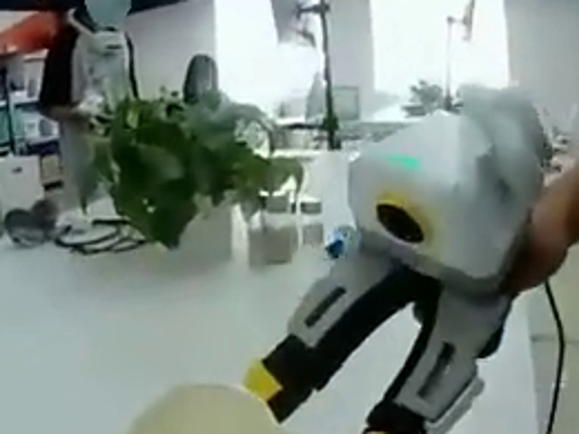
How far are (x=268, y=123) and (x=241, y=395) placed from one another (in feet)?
2.279

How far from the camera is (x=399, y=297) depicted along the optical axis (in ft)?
0.769

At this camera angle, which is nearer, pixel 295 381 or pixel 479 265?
pixel 479 265

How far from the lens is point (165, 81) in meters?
6.267

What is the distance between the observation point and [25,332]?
0.612 m

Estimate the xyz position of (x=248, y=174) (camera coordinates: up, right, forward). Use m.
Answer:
(0.072, -0.070, 0.805)

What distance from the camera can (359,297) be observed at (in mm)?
230

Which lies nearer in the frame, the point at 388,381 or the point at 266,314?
the point at 388,381

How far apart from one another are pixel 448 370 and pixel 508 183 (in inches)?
3.23

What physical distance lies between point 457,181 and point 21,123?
448.6cm

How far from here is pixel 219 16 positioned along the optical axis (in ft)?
19.205

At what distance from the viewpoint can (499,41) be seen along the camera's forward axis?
189.68 inches

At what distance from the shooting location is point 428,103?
4185 millimetres

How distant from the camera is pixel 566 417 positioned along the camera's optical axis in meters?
1.396

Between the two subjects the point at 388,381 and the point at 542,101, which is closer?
the point at 388,381

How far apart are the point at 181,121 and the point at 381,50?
16.905ft

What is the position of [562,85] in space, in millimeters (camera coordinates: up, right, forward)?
(1493, 3106, 4585)

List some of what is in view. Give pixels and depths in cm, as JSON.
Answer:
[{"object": "potted plant", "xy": [159, 156], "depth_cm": 73.3}]
